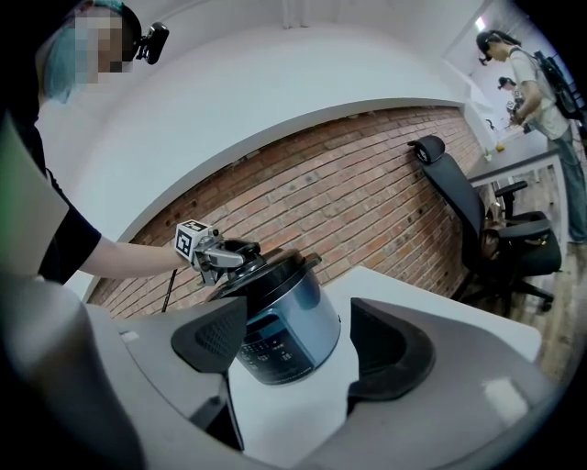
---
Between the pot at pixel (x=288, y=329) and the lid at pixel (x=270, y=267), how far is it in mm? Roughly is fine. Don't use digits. One hundred millimetres
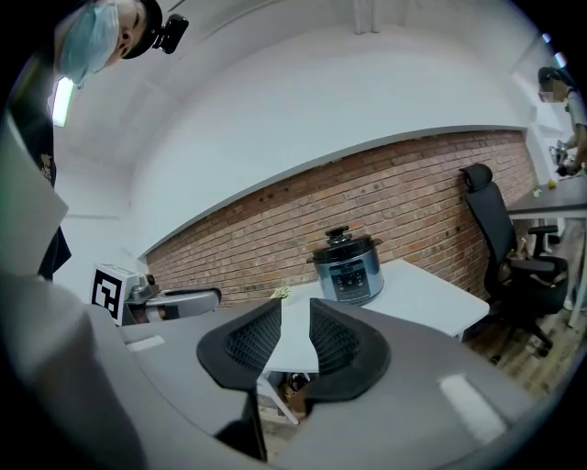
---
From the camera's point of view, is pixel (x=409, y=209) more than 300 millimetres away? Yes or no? Yes
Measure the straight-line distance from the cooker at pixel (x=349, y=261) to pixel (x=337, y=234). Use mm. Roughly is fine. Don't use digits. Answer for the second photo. One hundred forty-six millimetres
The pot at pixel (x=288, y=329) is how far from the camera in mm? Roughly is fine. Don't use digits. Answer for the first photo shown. One hundred seventy-eight millimetres
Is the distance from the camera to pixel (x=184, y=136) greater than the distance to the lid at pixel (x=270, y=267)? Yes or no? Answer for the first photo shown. Yes
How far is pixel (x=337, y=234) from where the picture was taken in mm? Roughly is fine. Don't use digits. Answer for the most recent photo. Five hundred twenty-six millimetres
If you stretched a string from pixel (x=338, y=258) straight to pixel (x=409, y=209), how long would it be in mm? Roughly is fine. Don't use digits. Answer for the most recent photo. Six hundred thirty-seven millimetres
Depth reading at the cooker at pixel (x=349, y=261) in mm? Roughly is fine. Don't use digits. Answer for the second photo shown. Four hundred seven millimetres
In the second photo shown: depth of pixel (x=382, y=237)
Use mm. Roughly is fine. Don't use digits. Seven hundred thirty-one millimetres
